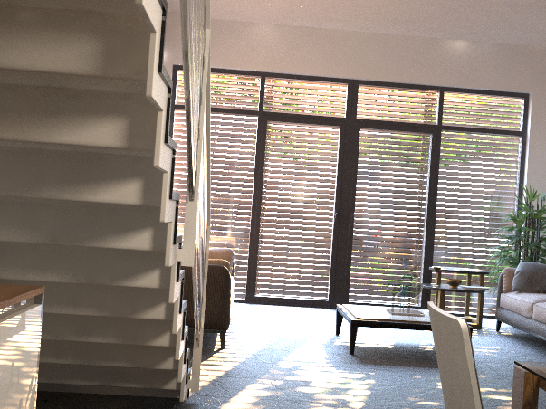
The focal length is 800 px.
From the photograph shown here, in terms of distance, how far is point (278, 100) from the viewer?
33.3ft

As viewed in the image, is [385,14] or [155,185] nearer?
[155,185]

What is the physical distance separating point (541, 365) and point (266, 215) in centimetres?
769

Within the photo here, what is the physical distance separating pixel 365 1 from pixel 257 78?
2.21 metres

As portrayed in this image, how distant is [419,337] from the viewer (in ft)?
26.4

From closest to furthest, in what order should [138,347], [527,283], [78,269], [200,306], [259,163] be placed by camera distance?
[78,269] → [138,347] → [200,306] → [527,283] → [259,163]

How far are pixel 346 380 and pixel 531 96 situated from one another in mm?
5896

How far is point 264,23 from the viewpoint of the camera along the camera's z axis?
9631 mm

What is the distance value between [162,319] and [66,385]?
146 cm

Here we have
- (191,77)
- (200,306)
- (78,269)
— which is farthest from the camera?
(200,306)

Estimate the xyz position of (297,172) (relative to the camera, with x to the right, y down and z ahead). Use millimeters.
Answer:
(311, -407, 10159)

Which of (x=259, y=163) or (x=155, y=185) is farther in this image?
(x=259, y=163)

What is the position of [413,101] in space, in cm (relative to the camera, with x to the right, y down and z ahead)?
(180, -132, 1022)

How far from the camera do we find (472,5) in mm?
8197

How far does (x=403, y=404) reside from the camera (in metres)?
4.99

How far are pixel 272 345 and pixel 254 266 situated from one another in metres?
3.13

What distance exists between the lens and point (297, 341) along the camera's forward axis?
725cm

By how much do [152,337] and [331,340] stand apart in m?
3.74

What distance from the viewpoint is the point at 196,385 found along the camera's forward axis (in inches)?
189

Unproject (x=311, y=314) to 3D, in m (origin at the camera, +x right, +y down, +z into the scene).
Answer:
(0.46, 1.28, 9.34)

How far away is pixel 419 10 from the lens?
8525 mm

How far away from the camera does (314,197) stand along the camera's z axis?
10.2 meters

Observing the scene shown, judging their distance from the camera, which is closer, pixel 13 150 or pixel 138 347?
pixel 13 150
